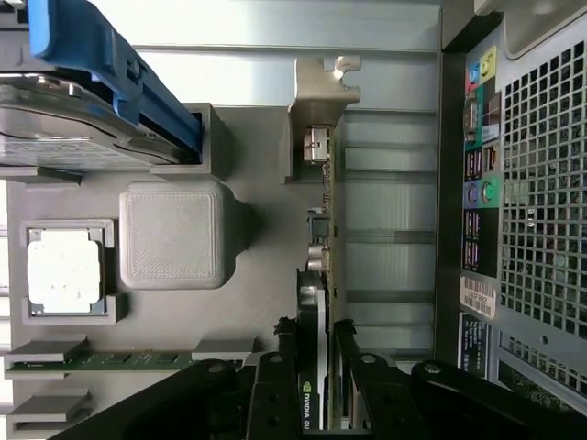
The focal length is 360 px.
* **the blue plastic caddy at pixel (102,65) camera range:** 8.7 centimeters
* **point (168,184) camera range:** 9.5 centimeters
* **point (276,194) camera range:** 23.4 centimeters
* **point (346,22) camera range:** 23.5 centimeters
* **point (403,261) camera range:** 24.0 centimeters
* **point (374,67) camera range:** 23.6 centimeters
